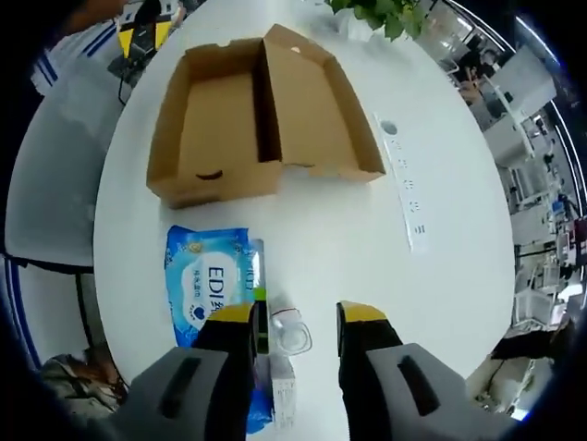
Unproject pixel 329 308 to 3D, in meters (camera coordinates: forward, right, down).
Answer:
(0.251, 0.050, 0.124)

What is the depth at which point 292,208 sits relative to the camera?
0.275 m

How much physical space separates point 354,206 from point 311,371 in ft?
0.860

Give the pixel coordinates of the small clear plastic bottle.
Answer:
[286,334]

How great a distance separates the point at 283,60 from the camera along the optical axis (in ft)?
0.823

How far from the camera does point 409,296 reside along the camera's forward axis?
0.269 m

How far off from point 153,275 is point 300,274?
0.219m

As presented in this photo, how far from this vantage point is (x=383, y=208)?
0.968 feet

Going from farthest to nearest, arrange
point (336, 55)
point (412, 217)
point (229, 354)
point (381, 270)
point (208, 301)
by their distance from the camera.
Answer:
1. point (336, 55)
2. point (412, 217)
3. point (381, 270)
4. point (208, 301)
5. point (229, 354)

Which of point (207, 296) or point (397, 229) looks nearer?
point (207, 296)

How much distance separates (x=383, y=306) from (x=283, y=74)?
0.393 m

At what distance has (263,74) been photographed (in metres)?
0.259

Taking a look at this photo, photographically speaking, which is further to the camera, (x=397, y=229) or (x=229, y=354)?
(x=397, y=229)

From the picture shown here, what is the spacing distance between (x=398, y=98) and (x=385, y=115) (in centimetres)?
11.1

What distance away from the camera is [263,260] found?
0.255 metres

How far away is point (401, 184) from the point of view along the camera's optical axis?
0.311 metres

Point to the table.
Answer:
(461, 304)

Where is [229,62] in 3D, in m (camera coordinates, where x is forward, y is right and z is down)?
(0.280, -0.129, -0.317)

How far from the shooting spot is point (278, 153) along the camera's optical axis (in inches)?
8.33
